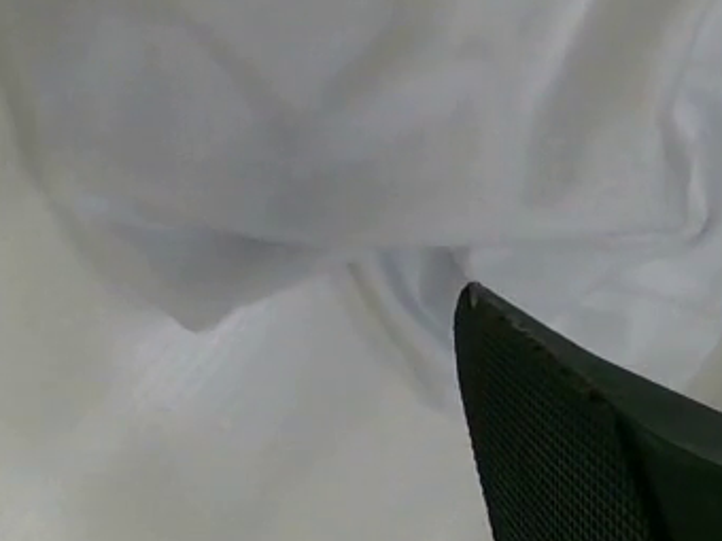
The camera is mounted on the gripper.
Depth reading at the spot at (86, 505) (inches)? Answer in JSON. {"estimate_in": 11.0}
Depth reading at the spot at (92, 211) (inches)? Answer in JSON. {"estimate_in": 9.8}
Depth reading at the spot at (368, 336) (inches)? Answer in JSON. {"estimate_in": 12.2}
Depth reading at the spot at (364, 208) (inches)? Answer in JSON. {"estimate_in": 11.4}
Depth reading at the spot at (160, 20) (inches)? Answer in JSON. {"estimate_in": 9.5}
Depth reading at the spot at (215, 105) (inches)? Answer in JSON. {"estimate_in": 10.1}
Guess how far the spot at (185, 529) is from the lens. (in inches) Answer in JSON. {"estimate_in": 11.8}
